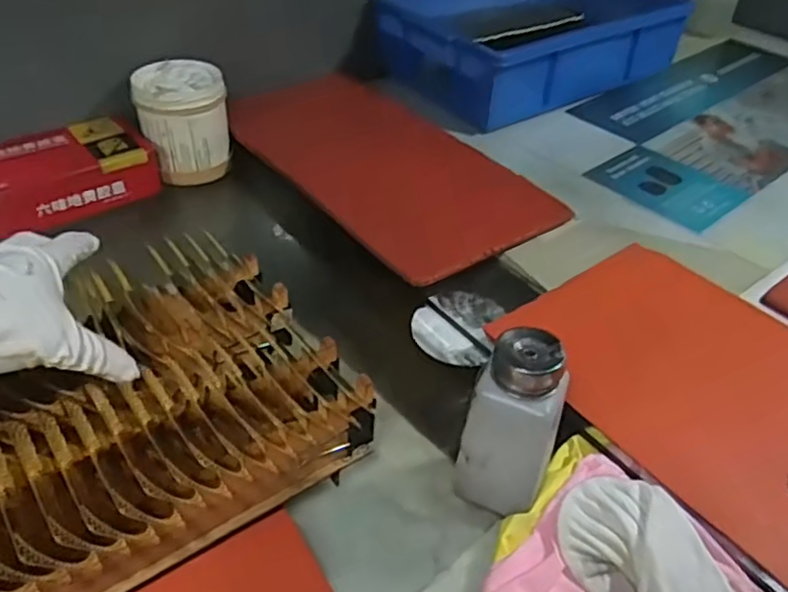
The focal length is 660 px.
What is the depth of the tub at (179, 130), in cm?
72.3
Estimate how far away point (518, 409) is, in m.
0.381
